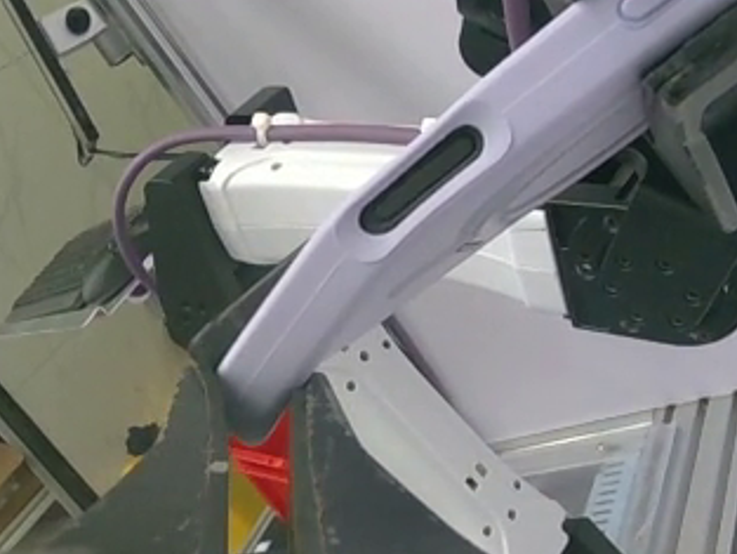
Determine whether the surface at (x=20, y=239) is located at a distance greater than 2000 mm from the camera.
Answer: Yes
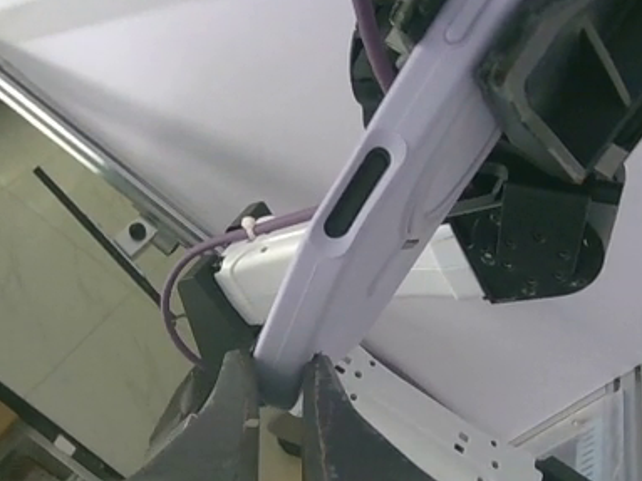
Determine whether the surface at (x=446, y=258) is located at a distance greater than 540 mm from the camera.
Answer: No
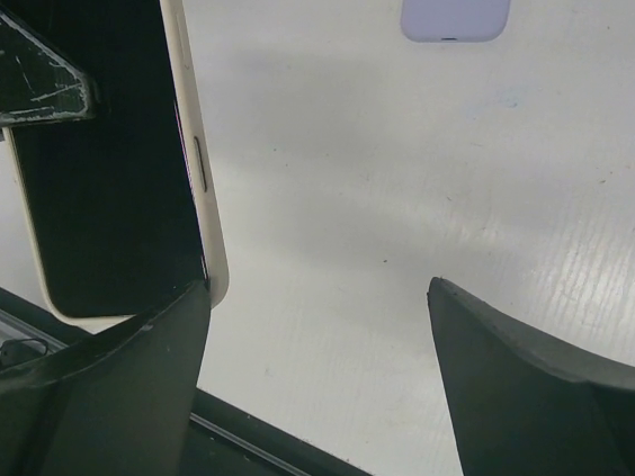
Determine whether the surface at (x=341, y=215) is located at a distance greater than 200 mm from the camera.
Answer: Yes
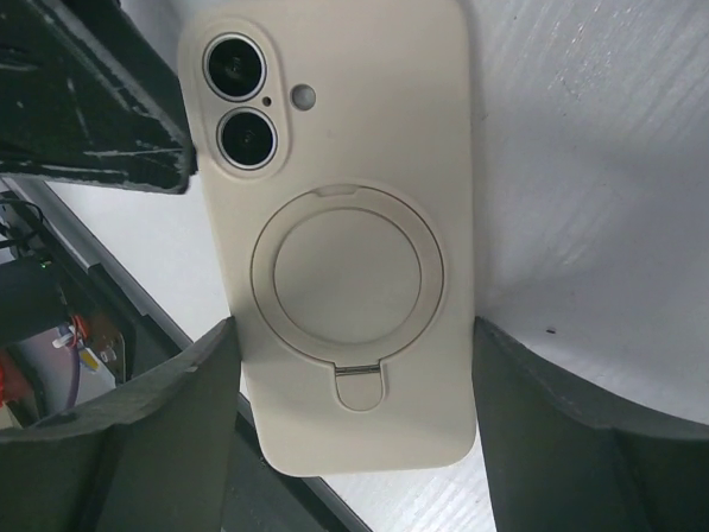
Determine whether the surface at (x=325, y=216) is located at a distance greater than 200 mm from the camera.
Answer: No
